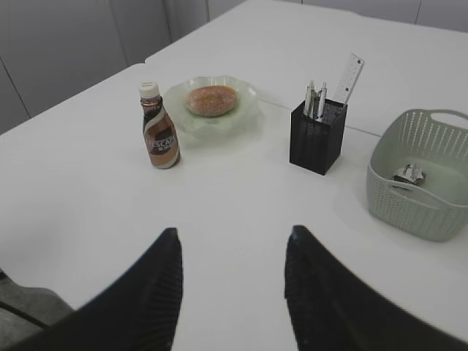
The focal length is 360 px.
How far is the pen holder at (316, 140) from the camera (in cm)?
66.5
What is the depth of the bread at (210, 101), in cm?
79.9
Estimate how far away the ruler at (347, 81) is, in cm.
61.0
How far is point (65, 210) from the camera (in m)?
0.631
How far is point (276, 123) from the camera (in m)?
0.785
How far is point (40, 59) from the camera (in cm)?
118.3
